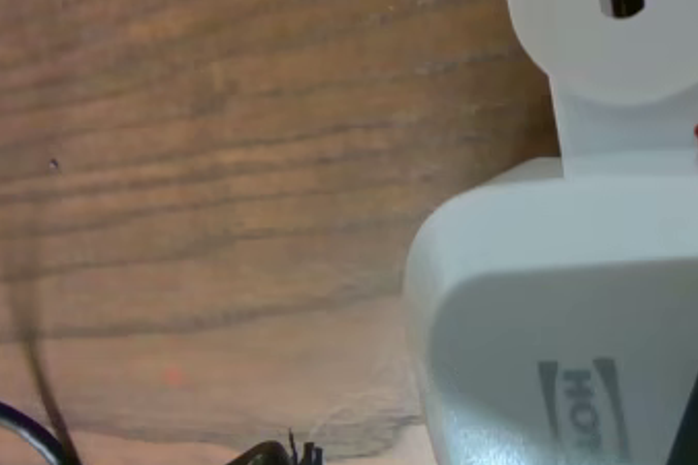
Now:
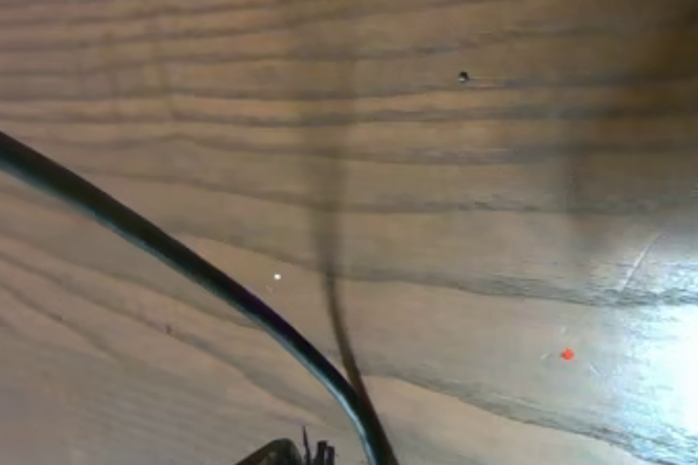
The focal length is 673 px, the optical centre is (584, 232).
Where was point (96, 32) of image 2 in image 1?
out of view
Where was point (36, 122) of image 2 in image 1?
out of view
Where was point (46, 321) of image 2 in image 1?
out of view
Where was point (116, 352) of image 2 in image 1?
out of view
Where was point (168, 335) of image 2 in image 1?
out of view
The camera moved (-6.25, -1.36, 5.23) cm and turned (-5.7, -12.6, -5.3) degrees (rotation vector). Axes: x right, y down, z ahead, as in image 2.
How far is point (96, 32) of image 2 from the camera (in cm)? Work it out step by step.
In image 1: out of view, so can't triangulate
Depth ≈ 17.3 cm
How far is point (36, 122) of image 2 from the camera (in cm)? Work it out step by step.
In image 1: out of view, so can't triangulate
Depth ≈ 20.2 cm
